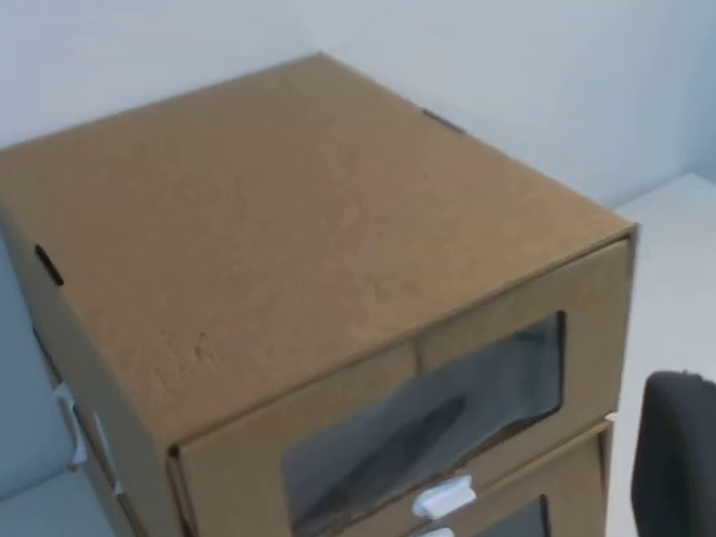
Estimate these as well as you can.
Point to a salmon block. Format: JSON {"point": null}
